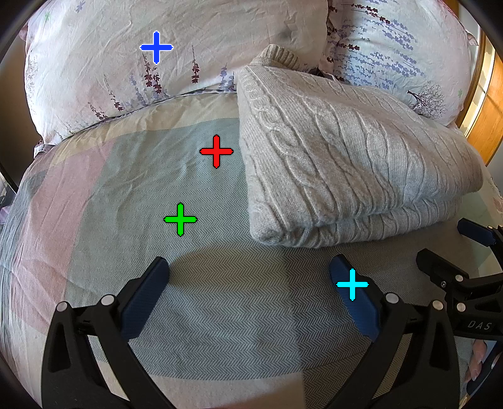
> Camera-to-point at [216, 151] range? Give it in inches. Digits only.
7.2
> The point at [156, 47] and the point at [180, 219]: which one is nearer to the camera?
point at [180, 219]
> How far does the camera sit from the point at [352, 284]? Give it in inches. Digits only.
3.3
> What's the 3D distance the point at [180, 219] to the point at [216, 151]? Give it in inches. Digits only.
2.9
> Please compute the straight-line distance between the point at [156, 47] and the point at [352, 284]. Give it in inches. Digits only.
11.7
